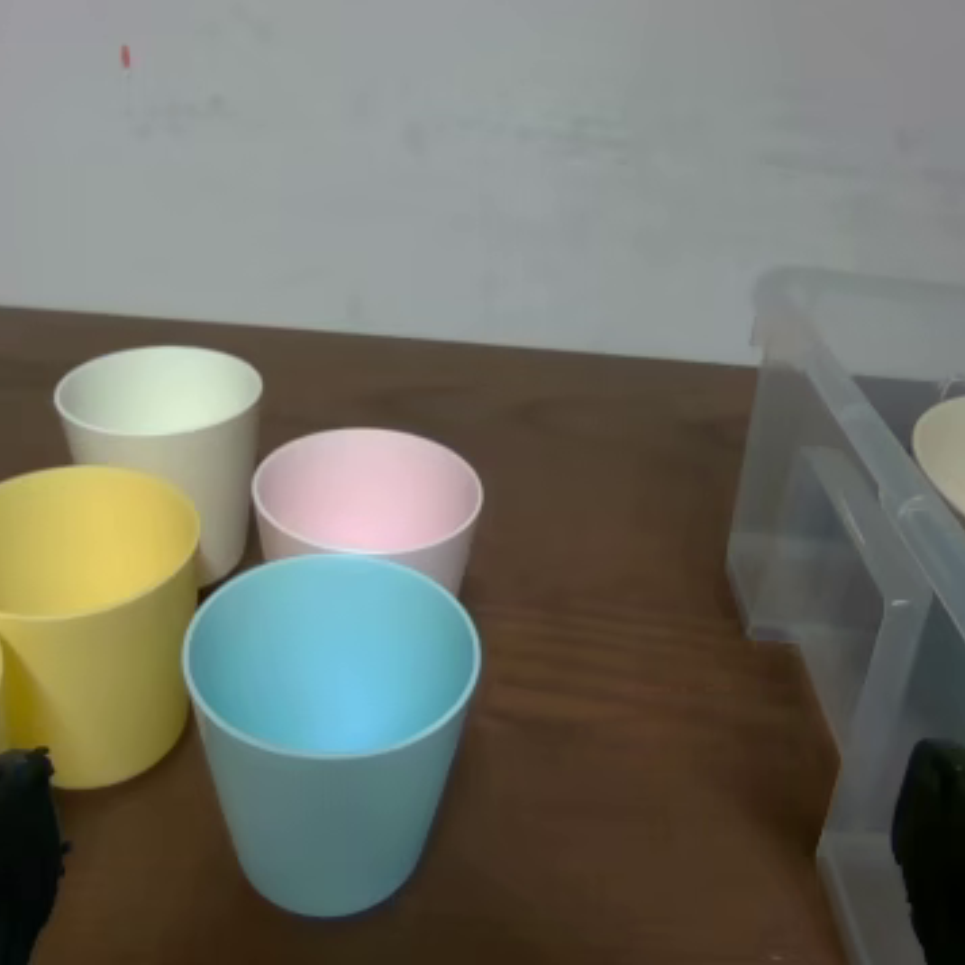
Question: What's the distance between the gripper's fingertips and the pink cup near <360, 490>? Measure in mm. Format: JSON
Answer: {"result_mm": 244}

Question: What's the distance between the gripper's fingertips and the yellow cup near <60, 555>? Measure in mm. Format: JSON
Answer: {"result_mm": 242}

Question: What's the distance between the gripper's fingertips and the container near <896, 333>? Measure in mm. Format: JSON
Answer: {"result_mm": 347}

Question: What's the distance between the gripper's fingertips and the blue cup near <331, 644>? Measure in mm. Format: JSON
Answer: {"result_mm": 183}

